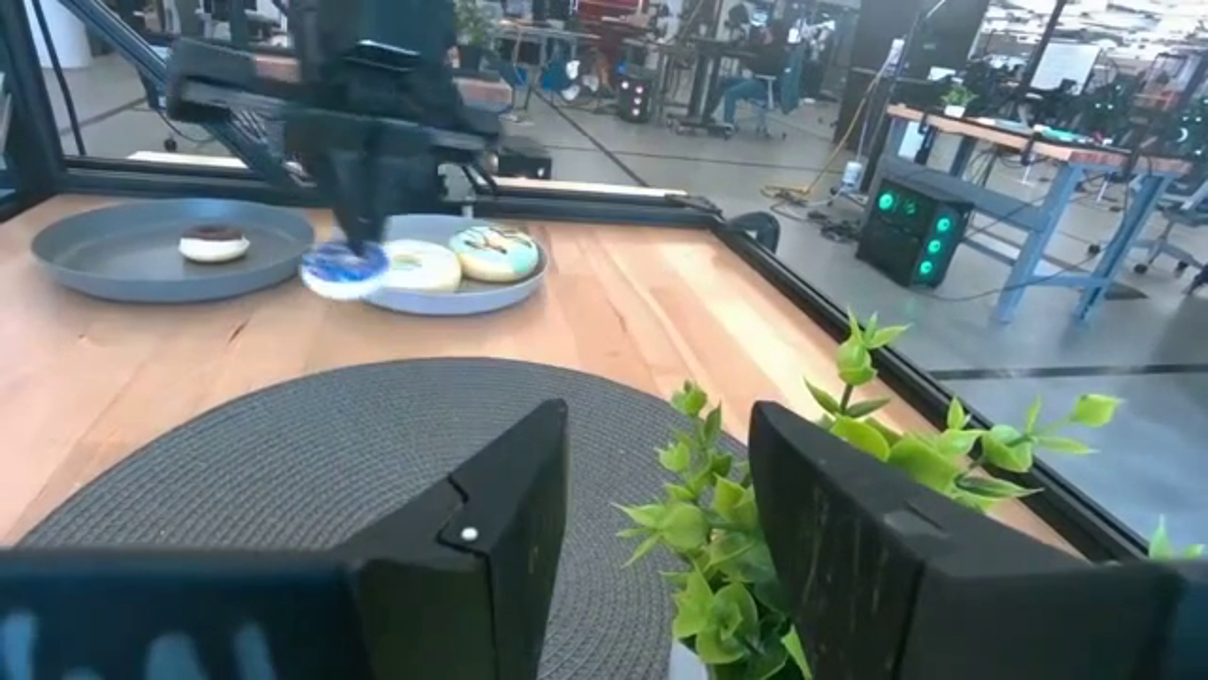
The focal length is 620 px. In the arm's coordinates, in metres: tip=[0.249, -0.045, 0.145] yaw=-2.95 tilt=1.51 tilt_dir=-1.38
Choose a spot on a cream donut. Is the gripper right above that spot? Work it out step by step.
Cream donut: at (425, 267)
Going straight down, the gripper lands: below the picture
Gap right in the picture ≈ -0.140 m
Gap up in the picture ≈ 0.371 m
Picture right, in the arm's axes = (cos(yaw), sin(yaw)) = (cos(-2.95), sin(-2.95)) = (-0.982, -0.190)
Picture up, in the arm's axes = (-sin(yaw), cos(yaw)) = (0.190, -0.982)
Move = gap right × picture right + gap up × picture up = -0.140 × (-0.982, -0.190) + 0.371 × (0.190, -0.982) = (0.208, -0.338) m
Target = tip + move = (0.249, -0.045) + (0.208, -0.338) = (0.457, -0.383) m
Distance to move = √(0.208² + (-0.338)²) = 0.397 m
Lined up (within 0.02 m)? 0.397 ≥ 0.02, so no
